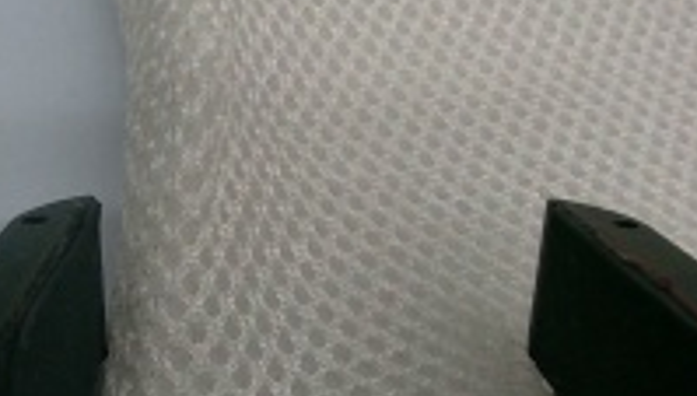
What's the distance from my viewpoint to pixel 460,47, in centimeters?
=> 14.0 cm
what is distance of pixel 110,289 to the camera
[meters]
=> 0.101 m
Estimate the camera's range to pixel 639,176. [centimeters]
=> 13.5 cm
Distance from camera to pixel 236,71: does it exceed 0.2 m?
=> no
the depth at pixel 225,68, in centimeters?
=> 11.4 cm
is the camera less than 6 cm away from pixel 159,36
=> no
